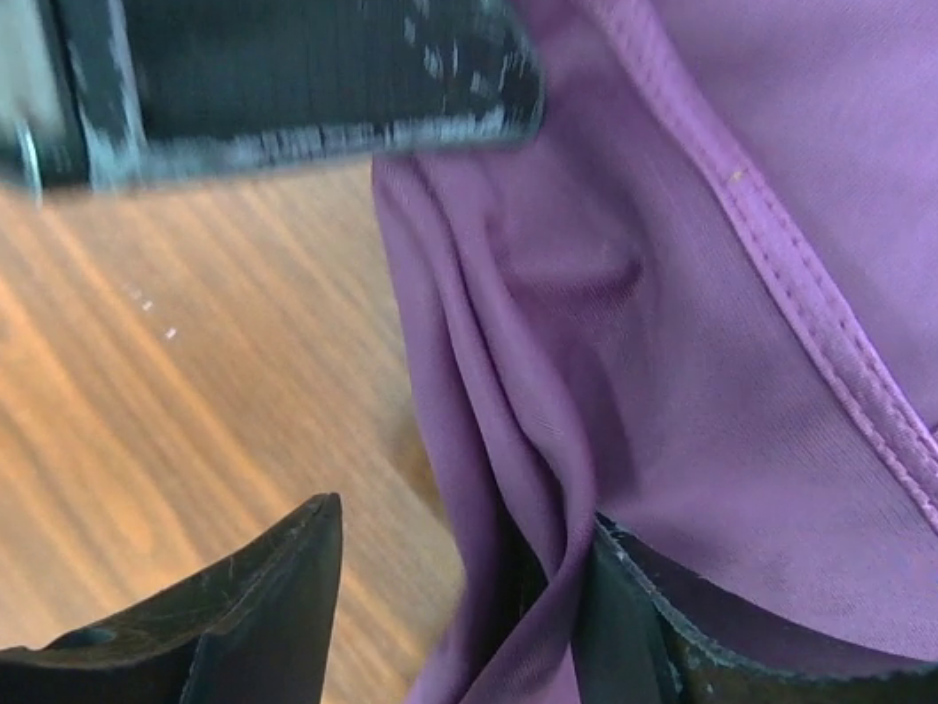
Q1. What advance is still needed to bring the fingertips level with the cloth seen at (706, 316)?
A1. 0.014 m

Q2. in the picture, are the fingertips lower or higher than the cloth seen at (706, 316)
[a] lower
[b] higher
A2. [a] lower

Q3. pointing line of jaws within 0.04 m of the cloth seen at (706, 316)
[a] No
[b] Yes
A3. [a] No

